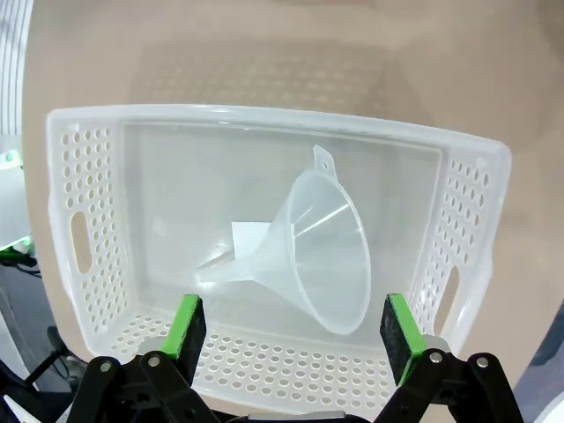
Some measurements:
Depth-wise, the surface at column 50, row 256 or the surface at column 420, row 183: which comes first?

the surface at column 420, row 183

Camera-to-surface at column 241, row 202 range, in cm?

24.8 centimetres

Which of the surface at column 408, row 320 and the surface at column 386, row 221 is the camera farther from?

the surface at column 386, row 221

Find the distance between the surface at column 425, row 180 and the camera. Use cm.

21.8 centimetres

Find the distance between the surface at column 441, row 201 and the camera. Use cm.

21.6 centimetres

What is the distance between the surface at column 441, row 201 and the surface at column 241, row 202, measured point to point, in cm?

15.3 centimetres

